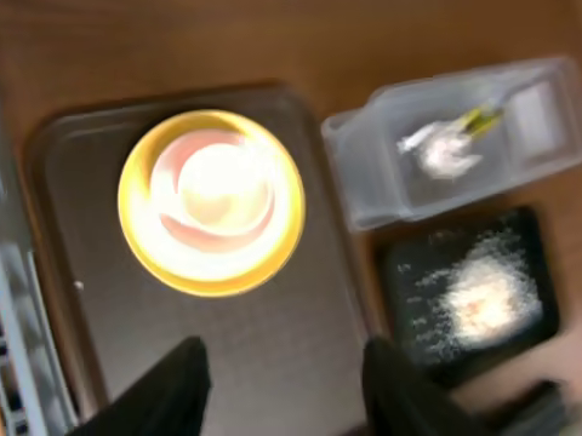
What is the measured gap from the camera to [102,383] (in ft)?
1.150

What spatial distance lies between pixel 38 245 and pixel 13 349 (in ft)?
0.387

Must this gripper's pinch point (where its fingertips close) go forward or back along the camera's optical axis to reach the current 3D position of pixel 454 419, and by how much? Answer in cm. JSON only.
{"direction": "back", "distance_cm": 3.7}

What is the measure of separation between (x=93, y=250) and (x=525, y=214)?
551 mm

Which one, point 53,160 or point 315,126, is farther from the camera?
point 315,126

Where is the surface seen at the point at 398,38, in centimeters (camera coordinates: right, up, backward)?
(14.3, 24.0, -52.7)

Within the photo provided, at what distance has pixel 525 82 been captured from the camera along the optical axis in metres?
0.528

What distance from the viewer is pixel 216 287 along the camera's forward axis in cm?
38.9

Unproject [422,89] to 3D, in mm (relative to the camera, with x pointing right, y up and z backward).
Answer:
(131, 129, -397)

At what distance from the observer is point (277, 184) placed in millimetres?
427

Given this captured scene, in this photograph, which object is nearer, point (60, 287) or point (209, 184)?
point (60, 287)

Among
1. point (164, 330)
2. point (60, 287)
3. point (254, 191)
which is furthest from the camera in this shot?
point (254, 191)

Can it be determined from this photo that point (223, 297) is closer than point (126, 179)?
No

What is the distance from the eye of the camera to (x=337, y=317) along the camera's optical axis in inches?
17.63

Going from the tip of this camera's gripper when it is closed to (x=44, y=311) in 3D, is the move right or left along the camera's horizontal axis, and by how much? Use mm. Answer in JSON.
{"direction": "left", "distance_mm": 199}

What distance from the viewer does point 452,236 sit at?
1.716 feet

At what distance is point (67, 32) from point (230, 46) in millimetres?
163

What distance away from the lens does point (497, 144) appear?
537mm

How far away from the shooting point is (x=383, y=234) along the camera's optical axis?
48.0 centimetres

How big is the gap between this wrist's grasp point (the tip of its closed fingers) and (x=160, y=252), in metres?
0.304

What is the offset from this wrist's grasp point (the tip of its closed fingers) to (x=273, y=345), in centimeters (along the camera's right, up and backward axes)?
(-1.5, -10.1, -32.1)

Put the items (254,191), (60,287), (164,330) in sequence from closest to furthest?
(60,287) < (164,330) < (254,191)

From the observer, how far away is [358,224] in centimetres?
46.7

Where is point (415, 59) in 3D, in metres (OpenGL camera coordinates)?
(0.167, 0.214, -0.535)

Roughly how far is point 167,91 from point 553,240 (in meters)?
0.580

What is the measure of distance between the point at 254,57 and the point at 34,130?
9.34 inches

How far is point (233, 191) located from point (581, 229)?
1.843 ft
